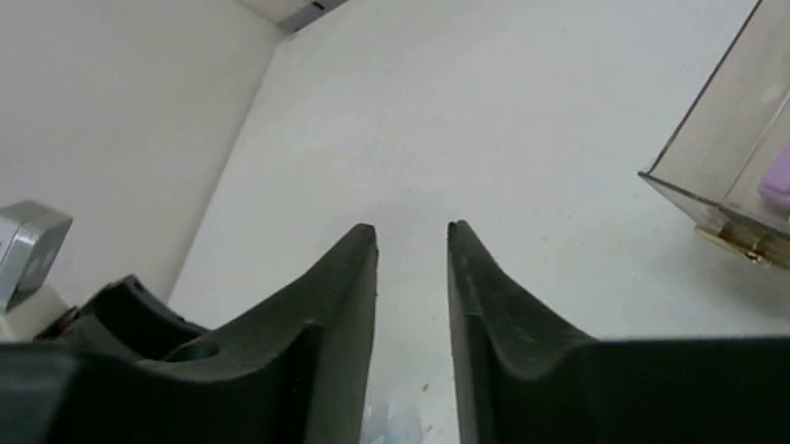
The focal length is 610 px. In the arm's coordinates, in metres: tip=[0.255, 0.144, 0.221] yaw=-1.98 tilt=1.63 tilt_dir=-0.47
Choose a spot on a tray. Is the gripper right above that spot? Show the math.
Tray: pixel (739, 90)
Where the gripper would land: (761, 440)
Error right in the image ≈ 0.061 m, ignoring height (the point only appears left of the landing spot because of the viewpoint)
Error up in the image ≈ 0.136 m
Image right, in the arm's axes = (cos(yaw), sin(yaw)) = (cos(-1.98), sin(-1.98)) = (-0.398, -0.917)
Image up, in the arm's axes = (-sin(yaw), cos(yaw)) = (0.917, -0.398)
Move = error right * image right + error up * image up = 0.061 * (-0.398, -0.917) + 0.136 * (0.917, -0.398) = (0.100, -0.110) m
Goal = tip + move = (0.255, 0.144) + (0.100, -0.110) = (0.355, 0.034) m
Length of the move = sqrt(0.100^2 + (-0.110)^2) = 0.149 m
Lined up (within 0.02 m)? 0.149 >= 0.02, so no
